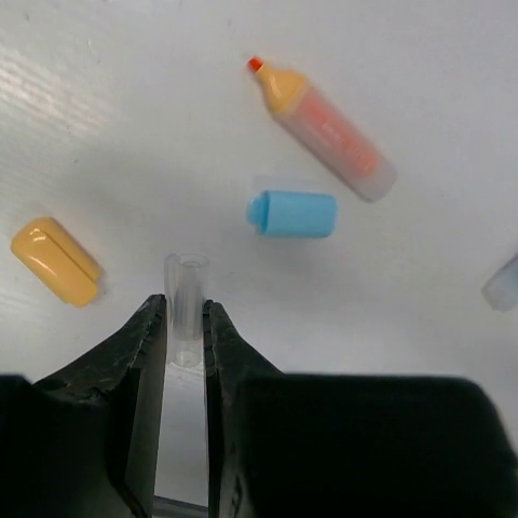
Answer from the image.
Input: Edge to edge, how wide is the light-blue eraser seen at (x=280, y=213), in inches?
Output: Looks like 0.9 inches.
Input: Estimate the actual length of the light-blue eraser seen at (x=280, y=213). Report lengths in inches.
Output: About 1.8 inches.
